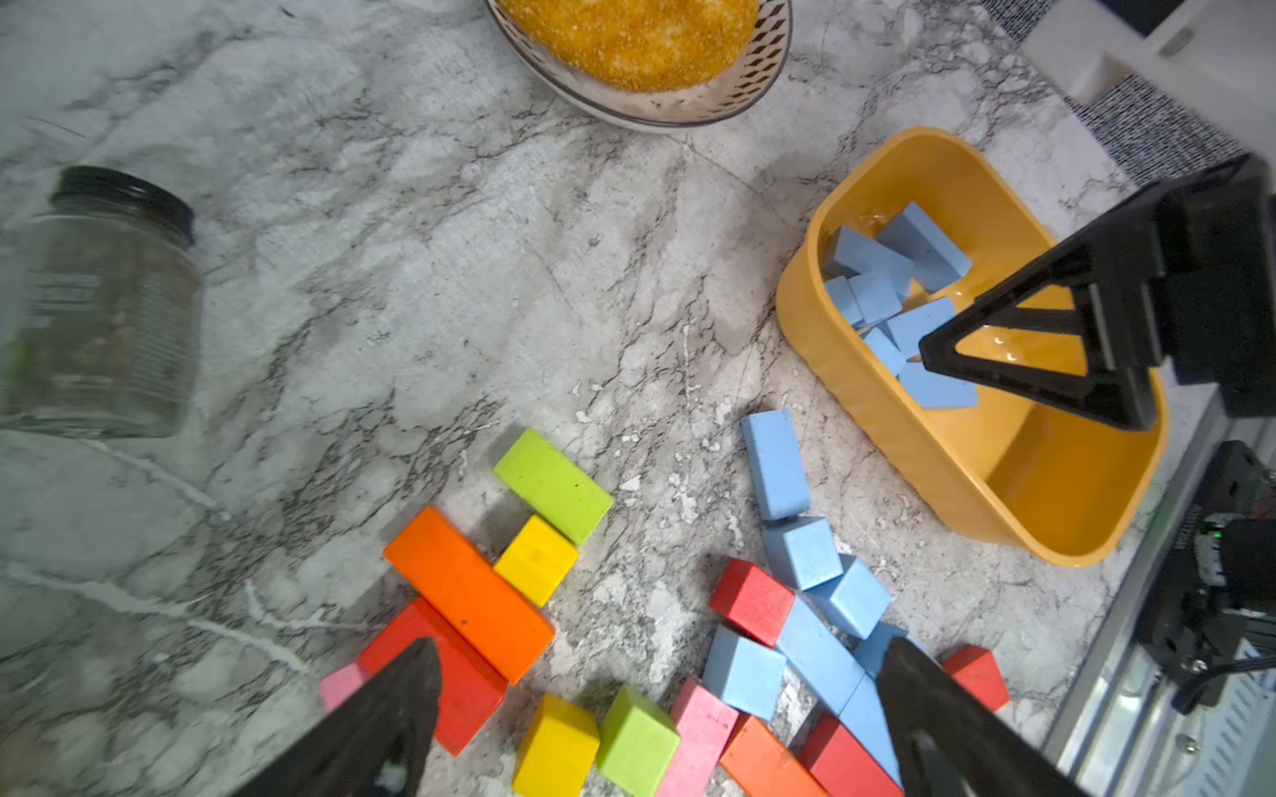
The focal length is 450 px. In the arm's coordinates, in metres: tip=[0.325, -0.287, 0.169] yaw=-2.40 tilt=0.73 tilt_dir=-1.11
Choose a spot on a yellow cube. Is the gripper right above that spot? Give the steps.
Yellow cube: pixel (538, 560)
Spot straight below the gripper: (584, 574)
Error right in the picture ≈ -0.024 m
Error up in the picture ≈ 0.009 m
Picture right, in the arm's axes = (cos(yaw), sin(yaw)) = (cos(-2.40), sin(-2.40)) = (-0.737, -0.675)
Picture up, in the arm's axes = (-sin(yaw), cos(yaw)) = (0.675, -0.737)
Move = error right · picture right + error up · picture up = -0.024 · (-0.737, -0.675) + 0.009 · (0.675, -0.737) = (0.024, 0.010) m
New position = tip + move = (0.325, -0.287) + (0.024, 0.010) = (0.349, -0.277) m
Distance to move = √(0.024² + 0.010²) = 0.026 m
Lined up (within 0.02 m)? 0.026 ≥ 0.02, so no
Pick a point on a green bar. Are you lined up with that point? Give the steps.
Green bar: pixel (565, 496)
Spot straight below the gripper: (584, 574)
Error right in the picture ≈ -0.012 m
Error up in the picture ≈ 0.037 m
Picture right, in the arm's axes = (cos(yaw), sin(yaw)) = (cos(-2.40), sin(-2.40)) = (-0.737, -0.675)
Picture up, in the arm's axes = (-sin(yaw), cos(yaw)) = (0.675, -0.737)
Move = error right · picture right + error up · picture up = -0.012 · (-0.737, -0.675) + 0.037 · (0.675, -0.737) = (0.034, -0.019) m
New position = tip + move = (0.325, -0.287) + (0.034, -0.019) = (0.359, -0.306) m
Distance to move = √(0.034² + (-0.019)²) = 0.039 m
Lined up (within 0.02 m)? 0.039 ≥ 0.02, so no
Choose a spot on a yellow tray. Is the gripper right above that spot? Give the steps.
Yellow tray: pixel (1030, 477)
Spot straight below the gripper: (584, 574)
Error right in the picture ≈ 0.297 m
Error up in the picture ≈ 0.051 m
Picture right, in the arm's axes = (cos(yaw), sin(yaw)) = (cos(-2.40), sin(-2.40)) = (-0.737, -0.675)
Picture up, in the arm's axes = (-sin(yaw), cos(yaw)) = (0.675, -0.737)
Move = error right · picture right + error up · picture up = 0.297 · (-0.737, -0.675) + 0.051 · (0.675, -0.737) = (-0.184, -0.238) m
New position = tip + move = (0.325, -0.287) + (-0.184, -0.238) = (0.141, -0.525) m
Distance to move = √((-0.184)² + (-0.238)²) = 0.301 m
Lined up (within 0.02 m)? 0.301 ≥ 0.02, so no
